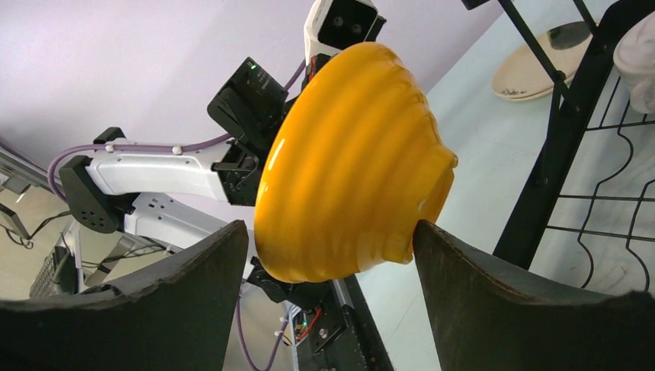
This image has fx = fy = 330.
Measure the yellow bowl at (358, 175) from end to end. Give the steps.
Real span ≈ 9.7 cm
Opposite edges: (305, 280), (409, 71)
Apparent span = sqrt((409 - 305)^2 + (280 - 71)^2) = 233 px
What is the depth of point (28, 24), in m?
0.61
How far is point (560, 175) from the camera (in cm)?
33.6
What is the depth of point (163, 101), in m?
0.71
